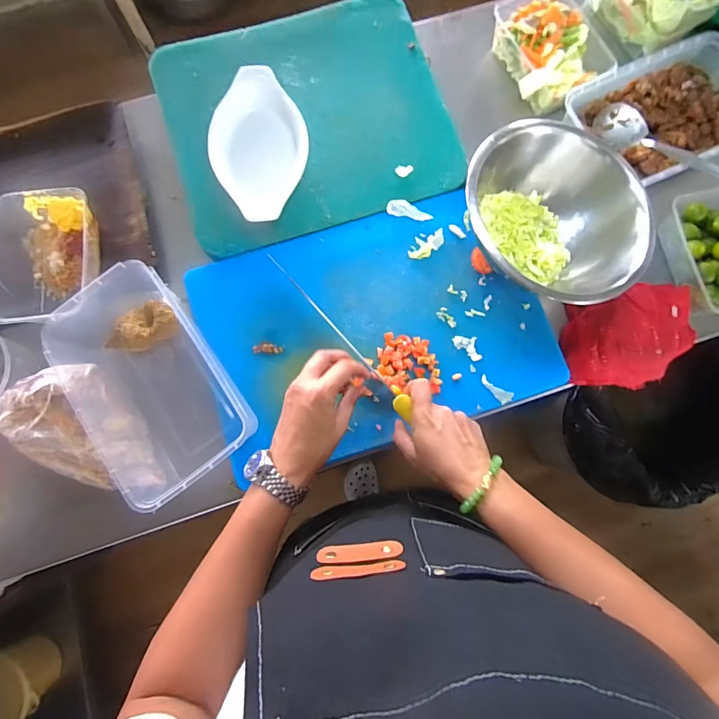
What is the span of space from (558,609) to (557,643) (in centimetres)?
2.8

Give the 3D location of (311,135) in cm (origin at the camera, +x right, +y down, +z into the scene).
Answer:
(-6.8, -31.4, 57.3)

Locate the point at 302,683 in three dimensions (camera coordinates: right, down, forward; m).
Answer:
(-0.028, 0.158, 0.199)

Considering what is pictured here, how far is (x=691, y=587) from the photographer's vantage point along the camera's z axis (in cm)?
119.9

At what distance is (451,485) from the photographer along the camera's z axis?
0.397 meters

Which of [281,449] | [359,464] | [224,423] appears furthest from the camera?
[359,464]

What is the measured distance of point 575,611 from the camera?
0.752ft

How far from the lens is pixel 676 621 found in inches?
11.62

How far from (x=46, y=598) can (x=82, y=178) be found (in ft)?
3.655

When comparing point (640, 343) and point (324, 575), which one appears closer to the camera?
point (324, 575)

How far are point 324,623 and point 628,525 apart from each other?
136.9cm

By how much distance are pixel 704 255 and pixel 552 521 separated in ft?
1.433

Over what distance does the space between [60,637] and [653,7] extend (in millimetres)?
1809

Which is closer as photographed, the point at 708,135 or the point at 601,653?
the point at 601,653

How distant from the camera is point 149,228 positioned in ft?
1.848

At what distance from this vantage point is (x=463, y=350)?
20.99 inches

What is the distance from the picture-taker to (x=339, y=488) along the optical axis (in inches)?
49.66

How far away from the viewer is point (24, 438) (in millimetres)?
470

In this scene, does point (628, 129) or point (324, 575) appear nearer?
point (324, 575)

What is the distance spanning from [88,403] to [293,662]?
0.402 metres

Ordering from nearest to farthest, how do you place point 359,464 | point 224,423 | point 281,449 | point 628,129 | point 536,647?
1. point 536,647
2. point 281,449
3. point 224,423
4. point 628,129
5. point 359,464

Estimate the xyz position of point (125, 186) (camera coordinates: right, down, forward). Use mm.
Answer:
(-324, -239, 563)

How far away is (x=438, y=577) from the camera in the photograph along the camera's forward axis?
10.25 inches
